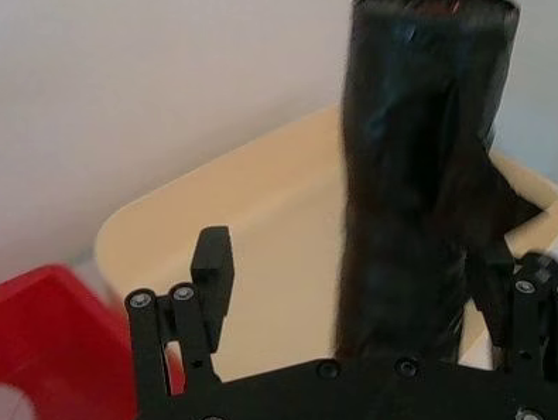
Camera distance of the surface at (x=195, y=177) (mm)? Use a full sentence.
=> The surface at (x=195, y=177) is at a depth of 501mm.
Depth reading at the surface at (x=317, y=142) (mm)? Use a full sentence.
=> The range from the camera to the surface at (x=317, y=142) is 615mm.
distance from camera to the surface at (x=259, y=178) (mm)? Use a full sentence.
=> The camera sees the surface at (x=259, y=178) at a depth of 563mm.
